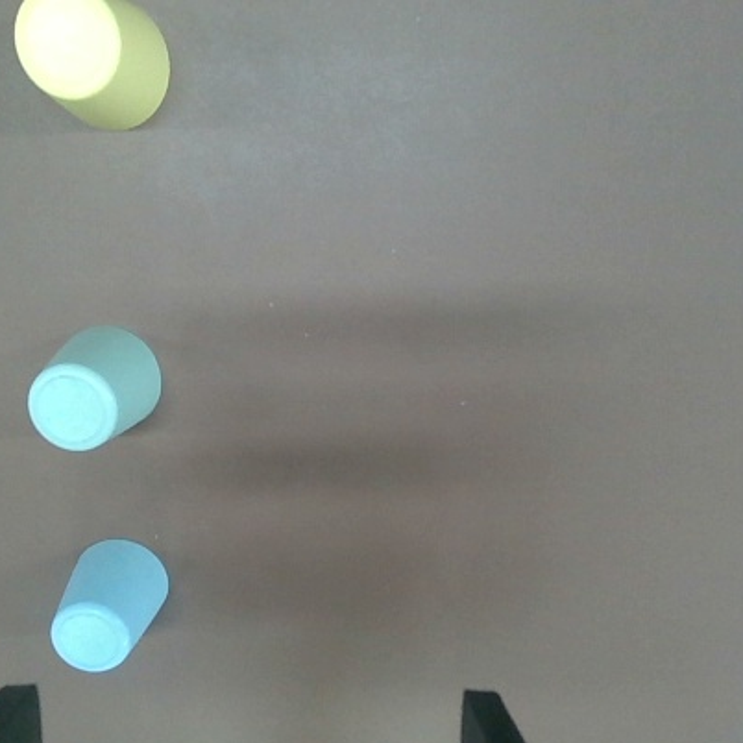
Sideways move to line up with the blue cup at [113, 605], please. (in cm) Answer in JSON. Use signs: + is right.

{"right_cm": -12.0}

